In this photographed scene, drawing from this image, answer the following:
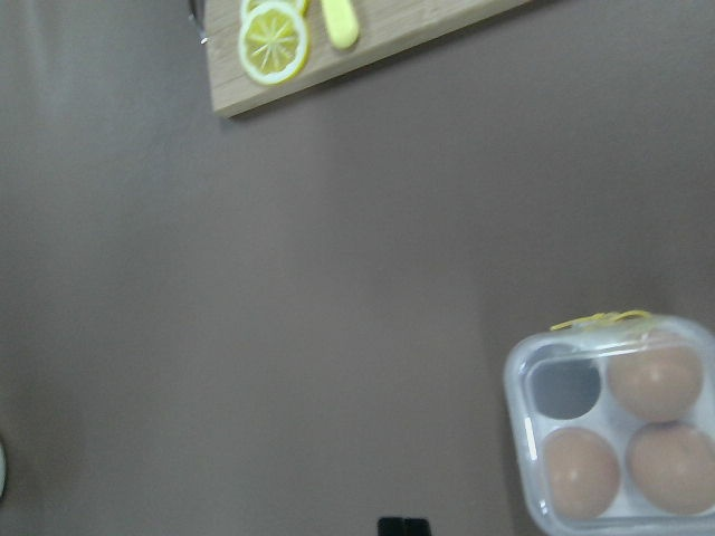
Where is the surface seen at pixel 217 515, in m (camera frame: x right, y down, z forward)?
(-0.114, 0.200, 0.414)

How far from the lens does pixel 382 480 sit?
356 mm

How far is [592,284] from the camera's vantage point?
30.7 centimetres

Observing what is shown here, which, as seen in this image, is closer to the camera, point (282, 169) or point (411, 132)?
point (411, 132)

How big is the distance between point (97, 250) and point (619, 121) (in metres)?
0.45

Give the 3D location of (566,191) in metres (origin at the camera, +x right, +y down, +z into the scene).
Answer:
(0.127, -0.046, 0.316)

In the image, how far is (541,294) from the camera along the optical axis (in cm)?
31.9

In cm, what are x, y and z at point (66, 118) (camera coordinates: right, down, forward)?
(-29.4, -14.8, 51.8)

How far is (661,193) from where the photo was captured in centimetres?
29.4

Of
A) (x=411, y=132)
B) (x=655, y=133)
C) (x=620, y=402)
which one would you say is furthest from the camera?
(x=411, y=132)

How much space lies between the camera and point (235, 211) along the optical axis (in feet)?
1.39

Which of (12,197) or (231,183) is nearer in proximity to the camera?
(231,183)

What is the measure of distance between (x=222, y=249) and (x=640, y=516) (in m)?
0.33

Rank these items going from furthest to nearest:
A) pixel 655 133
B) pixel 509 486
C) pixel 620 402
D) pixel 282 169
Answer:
pixel 282 169 → pixel 509 486 → pixel 655 133 → pixel 620 402

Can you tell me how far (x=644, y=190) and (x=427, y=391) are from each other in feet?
0.59

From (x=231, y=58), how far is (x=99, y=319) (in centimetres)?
26.7

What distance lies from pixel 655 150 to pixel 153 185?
390 mm

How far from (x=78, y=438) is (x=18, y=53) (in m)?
0.41

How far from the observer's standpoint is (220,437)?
417 millimetres

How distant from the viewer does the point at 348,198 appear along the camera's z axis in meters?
0.38

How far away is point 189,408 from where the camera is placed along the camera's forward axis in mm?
432

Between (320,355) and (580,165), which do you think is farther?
(320,355)

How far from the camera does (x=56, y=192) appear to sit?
1.700ft
